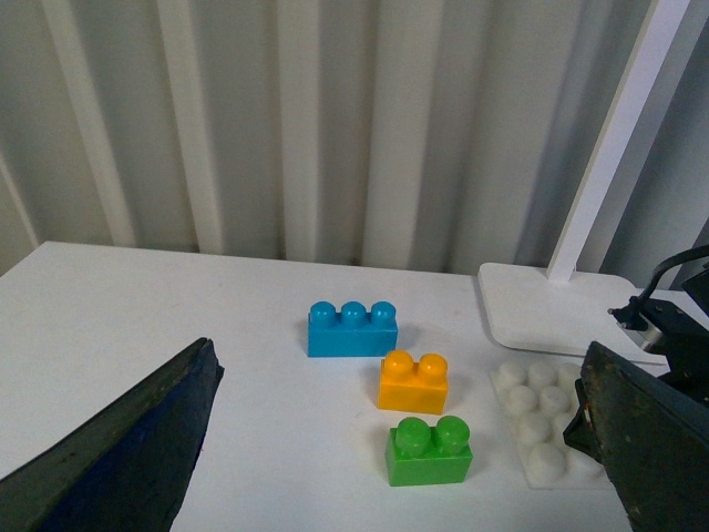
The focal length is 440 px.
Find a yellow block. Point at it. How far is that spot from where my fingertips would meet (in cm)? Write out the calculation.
Where the fingertips would meet: pixel (398, 352), depth: about 10.2 cm
Yellow block: pixel (412, 387), depth: about 41.8 cm
Ahead = object depth - fingertip depth = 41.8 - 10.2 = 31.6 cm
Right of the fingertips: about 4.6 cm
Down from the fingertips: about 9.0 cm
Straight-line distance = sqrt(ahead^2 + right^2 + down^2) = sqrt(31.6^2 + 4.6^2 + 9.0^2) = 33.2 cm
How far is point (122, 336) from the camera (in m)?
0.511
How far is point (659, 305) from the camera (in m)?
0.328
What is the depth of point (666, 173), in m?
0.620
